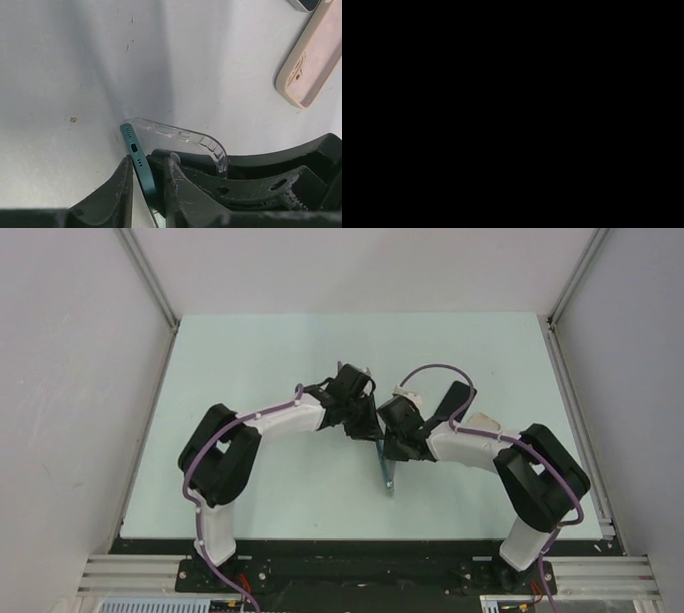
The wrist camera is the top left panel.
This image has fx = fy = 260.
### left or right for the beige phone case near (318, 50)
right

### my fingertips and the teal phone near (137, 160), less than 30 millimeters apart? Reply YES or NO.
YES.

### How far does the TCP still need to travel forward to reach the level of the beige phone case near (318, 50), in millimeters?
159

